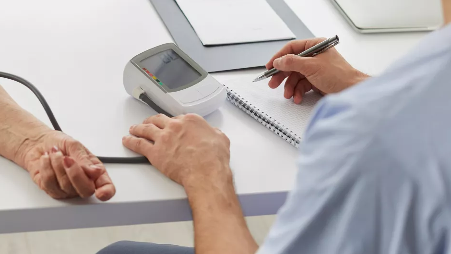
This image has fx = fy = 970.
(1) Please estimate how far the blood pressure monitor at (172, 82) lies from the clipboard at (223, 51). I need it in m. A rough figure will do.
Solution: Close to 0.2 metres.
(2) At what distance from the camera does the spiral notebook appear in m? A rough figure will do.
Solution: Its depth is about 1.3 metres.
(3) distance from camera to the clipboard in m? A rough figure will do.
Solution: Looks like 1.5 metres.
